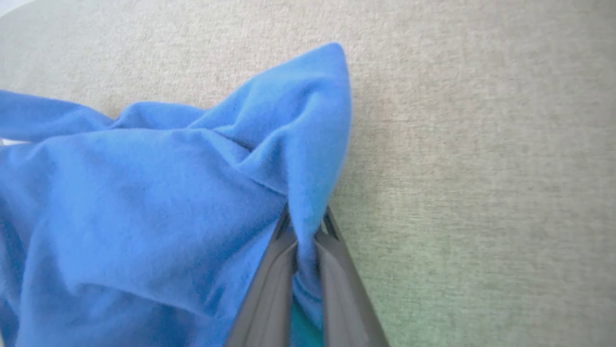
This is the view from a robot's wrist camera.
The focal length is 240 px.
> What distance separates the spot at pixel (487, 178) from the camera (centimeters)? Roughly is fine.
About 11 cm.
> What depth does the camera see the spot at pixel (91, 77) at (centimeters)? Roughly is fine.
About 19 cm.
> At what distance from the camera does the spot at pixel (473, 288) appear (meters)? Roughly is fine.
About 0.10 m.
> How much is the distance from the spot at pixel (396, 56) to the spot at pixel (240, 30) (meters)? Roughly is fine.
About 0.11 m.
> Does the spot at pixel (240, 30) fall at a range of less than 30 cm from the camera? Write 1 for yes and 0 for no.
1
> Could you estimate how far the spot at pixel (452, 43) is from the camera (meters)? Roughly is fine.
About 0.13 m.
